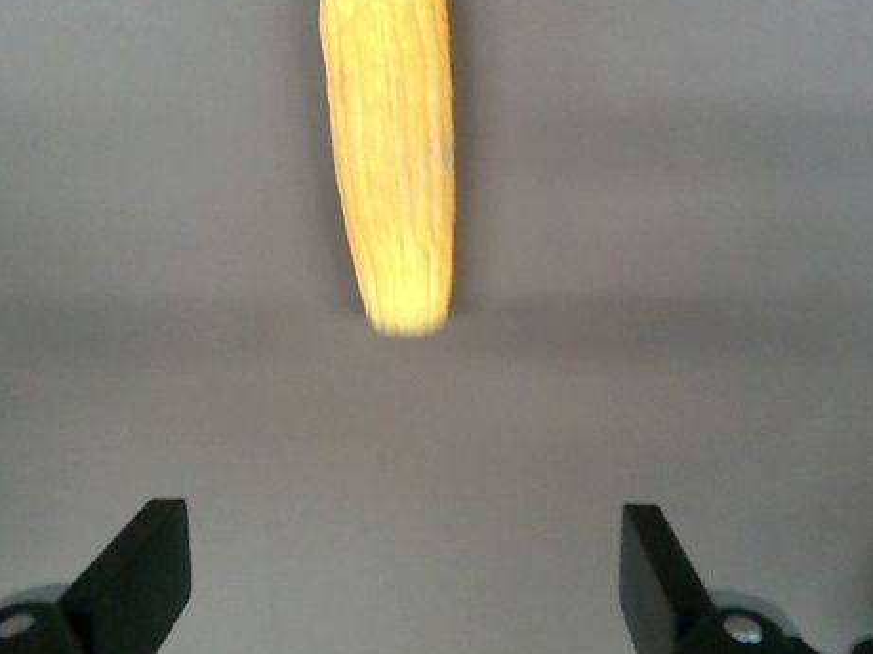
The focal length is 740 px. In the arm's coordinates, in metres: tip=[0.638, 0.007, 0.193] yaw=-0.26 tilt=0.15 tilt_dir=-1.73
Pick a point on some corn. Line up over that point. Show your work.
Corn: pixel (389, 145)
Spot straight below the gripper: (425, 294)
Error right in the image ~ -0.012 m
Error up in the image ~ 0.065 m
Image right, in the arm's axes = (cos(yaw), sin(yaw)) = (cos(-0.26), sin(-0.26)) = (0.966, -0.257)
Image up, in the arm's axes = (-sin(yaw), cos(yaw)) = (0.257, 0.966)
Move = error right * image right + error up * image up = -0.012 * (0.966, -0.257) + 0.065 * (0.257, 0.966) = (0.005, 0.066) m
Goal = tip + move = (0.638, 0.007) + (0.005, 0.066) = (0.643, 0.073) m
Distance to move = sqrt(0.005**2 + 0.066**2) = 0.066 m
Lined up before the move (within 0.02 m)? 0.066 >= 0.02, so no
